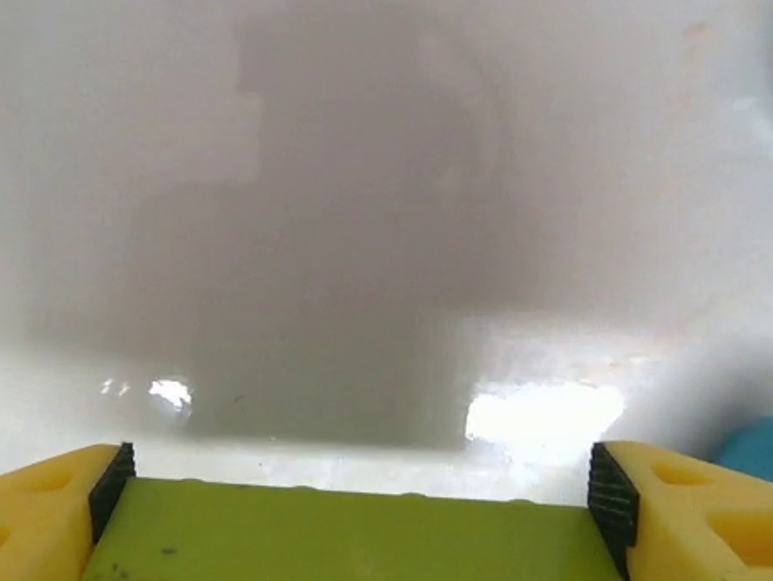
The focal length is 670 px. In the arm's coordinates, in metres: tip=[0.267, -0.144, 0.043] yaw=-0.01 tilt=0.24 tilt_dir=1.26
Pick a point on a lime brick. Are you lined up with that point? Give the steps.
Lime brick: at (351, 559)
Where the gripper would land: (362, 480)
Gap right in the image ≈ -0.003 m
Gap up in the image ≈ 0.002 m
Image right, in the arm's axes = (cos(yaw), sin(yaw)) = (cos(-0.01), sin(-0.01)) = (1.000, -0.010)
Image up, in the arm's axes = (-sin(yaw), cos(yaw)) = (0.010, 1.000)
Move = gap right · image right + gap up · image up = -0.003 · (1.000, -0.010) + 0.002 · (0.010, 1.000) = (-0.003, 0.002) m
New position = tip + move = (0.267, -0.144) + (-0.003, 0.002) = (0.264, -0.142) m
Distance to move = √((-0.003)² + 0.002²) = 0.004 m
Lined up (within 0.02 m)? 0.004 < 0.02, so yes
